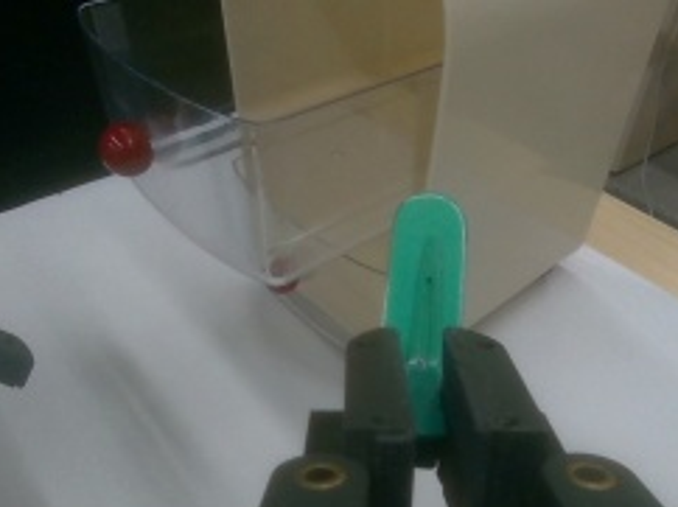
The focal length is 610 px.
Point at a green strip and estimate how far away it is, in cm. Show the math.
Position in the image: (430, 298)
Opposite edges: (384, 312), (460, 319)
Size in the image = √((460 − 384)² + (319 − 312)²) = 76 px
Actual size ≈ 1.5 cm
Depth = focal length × actual size ÷ size in the image = 610 × 1.5 ÷ 76 = 12.0 cm
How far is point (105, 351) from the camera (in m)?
0.329
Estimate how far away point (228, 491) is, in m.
0.273
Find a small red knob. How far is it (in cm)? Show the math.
Position in the image: (124, 144)
Opposite edges: (126, 121), (126, 175)
Size in the image = 175 − 121 = 54 px
Actual size ≈ 1.7 cm
Depth = focal length × actual size ÷ size in the image = 610 × 1.7 ÷ 54 = 19.2 cm
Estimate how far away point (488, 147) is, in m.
0.229
